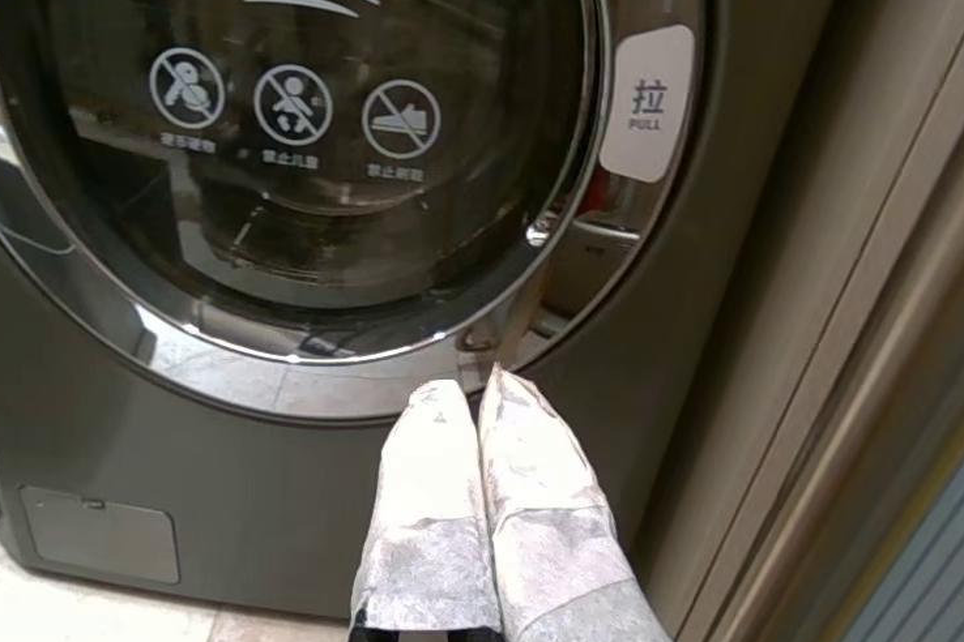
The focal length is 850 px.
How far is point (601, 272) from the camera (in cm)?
64.5
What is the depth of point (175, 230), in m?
0.66
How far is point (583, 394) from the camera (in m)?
0.72
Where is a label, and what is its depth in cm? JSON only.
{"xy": [653, 54], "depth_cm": 54.9}
